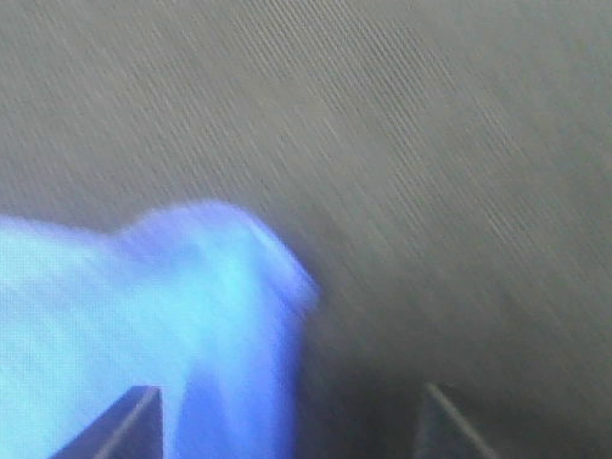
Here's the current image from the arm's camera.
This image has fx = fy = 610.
Prompt: Operator question: how far should I jog the arm left/right and up/down to center on the grey cloth near (x=462, y=161)? [m]
Response: 0.05 m right and 0.04 m up, then it's aligned.

Prompt: How far does the arm still need to advance before the fingertips are even with the grey cloth near (x=462, y=161)? [m]
Response: Roughly 0.07 m ahead of the tips.

